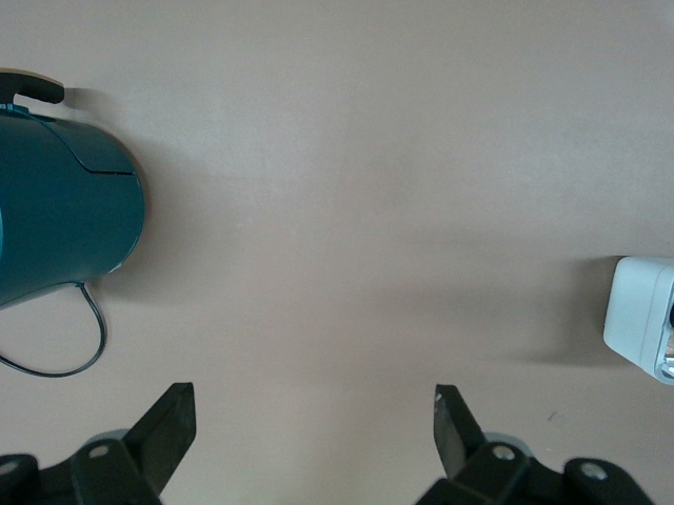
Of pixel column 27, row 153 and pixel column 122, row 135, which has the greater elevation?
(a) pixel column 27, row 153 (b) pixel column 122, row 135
(a) pixel column 27, row 153

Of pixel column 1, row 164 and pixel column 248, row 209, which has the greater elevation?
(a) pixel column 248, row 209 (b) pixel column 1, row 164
(b) pixel column 1, row 164

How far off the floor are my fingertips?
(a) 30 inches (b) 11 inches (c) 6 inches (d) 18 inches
(d) 18 inches

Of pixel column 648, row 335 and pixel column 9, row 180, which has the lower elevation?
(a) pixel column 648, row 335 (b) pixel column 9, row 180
(a) pixel column 648, row 335

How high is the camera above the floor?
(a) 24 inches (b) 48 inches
(a) 24 inches

